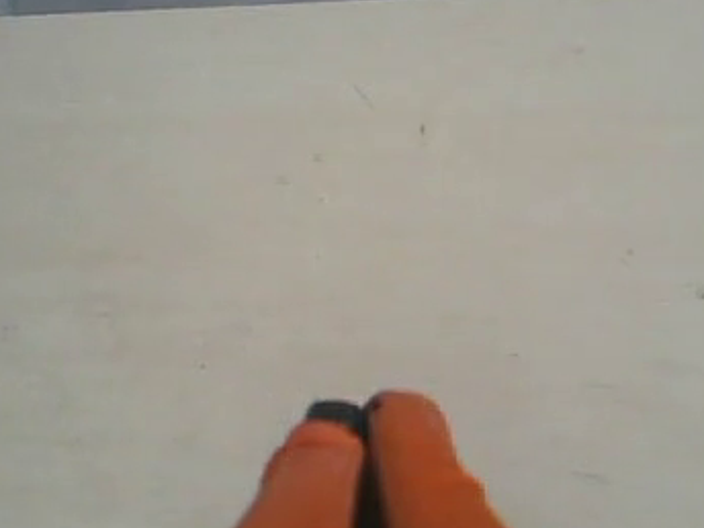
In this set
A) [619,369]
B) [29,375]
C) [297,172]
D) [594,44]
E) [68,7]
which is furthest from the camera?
[68,7]

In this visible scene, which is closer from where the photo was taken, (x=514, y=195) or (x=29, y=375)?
(x=29, y=375)

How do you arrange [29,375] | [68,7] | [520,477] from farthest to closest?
[68,7]
[29,375]
[520,477]

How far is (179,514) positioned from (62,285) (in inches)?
5.96

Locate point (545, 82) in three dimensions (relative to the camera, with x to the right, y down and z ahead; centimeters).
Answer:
(10.5, -9.8, 53.8)

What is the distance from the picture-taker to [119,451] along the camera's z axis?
371mm

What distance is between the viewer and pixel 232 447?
364 mm

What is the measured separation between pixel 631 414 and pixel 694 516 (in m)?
0.044

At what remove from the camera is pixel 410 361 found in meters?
0.385

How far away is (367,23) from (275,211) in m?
0.205

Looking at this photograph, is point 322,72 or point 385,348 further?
point 322,72

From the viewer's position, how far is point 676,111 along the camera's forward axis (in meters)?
0.496

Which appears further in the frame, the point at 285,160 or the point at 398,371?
the point at 285,160

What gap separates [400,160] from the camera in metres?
0.497

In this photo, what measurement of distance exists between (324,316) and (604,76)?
0.739 ft

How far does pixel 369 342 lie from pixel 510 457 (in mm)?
79

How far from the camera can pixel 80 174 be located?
20.82 inches

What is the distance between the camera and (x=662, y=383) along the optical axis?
14.07 inches

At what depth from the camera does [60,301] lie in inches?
17.55

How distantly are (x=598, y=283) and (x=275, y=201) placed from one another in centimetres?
16.3

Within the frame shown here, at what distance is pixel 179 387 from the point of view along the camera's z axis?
39.3 cm

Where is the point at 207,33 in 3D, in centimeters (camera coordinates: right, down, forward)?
(-9.4, -14.9, 64.9)

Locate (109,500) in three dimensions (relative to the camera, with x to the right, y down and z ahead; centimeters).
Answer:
(-8.3, 8.1, 35.4)
